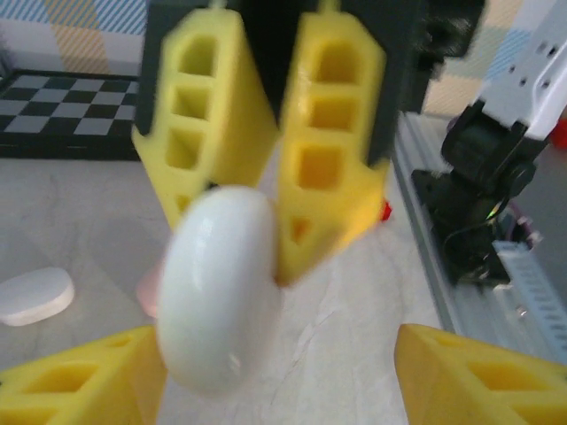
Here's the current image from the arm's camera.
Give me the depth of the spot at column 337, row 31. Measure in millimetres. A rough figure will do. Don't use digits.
Seventy-six millimetres.

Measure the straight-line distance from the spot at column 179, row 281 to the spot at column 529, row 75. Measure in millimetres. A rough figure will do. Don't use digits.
Three hundred seventy millimetres.

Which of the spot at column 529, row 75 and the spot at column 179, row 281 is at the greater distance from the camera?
The spot at column 529, row 75.

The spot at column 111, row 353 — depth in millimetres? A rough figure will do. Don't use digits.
Seventy-two millimetres.

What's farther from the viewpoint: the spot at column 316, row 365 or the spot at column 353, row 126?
The spot at column 316, row 365.

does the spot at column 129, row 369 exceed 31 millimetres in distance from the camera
Yes.

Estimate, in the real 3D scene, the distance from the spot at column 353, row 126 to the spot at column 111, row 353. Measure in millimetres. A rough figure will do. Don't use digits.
Seventy-one millimetres.

